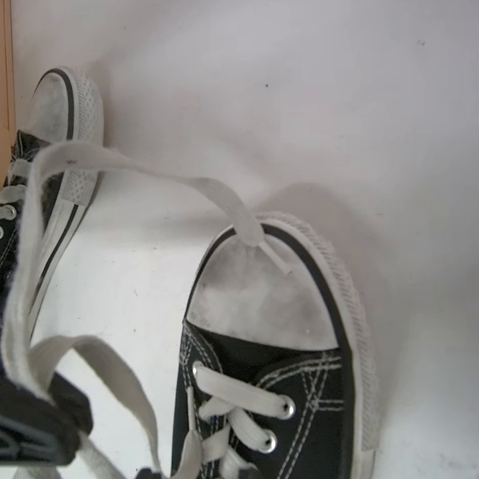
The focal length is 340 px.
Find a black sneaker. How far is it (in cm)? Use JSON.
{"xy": [278, 370], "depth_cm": 13.7}
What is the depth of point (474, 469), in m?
0.130
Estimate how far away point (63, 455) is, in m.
0.085
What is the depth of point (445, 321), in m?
0.139
